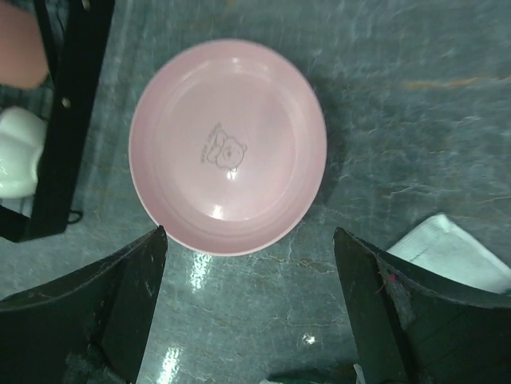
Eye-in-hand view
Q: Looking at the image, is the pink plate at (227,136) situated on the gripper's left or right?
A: left
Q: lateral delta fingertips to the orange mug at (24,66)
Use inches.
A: 9.4in to the left
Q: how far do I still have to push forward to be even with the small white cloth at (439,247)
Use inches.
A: approximately 2.0in
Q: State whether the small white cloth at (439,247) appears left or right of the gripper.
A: right
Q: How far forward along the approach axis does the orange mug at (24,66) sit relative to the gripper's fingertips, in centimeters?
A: approximately 23.5cm
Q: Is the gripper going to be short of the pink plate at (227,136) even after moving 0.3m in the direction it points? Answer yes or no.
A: no
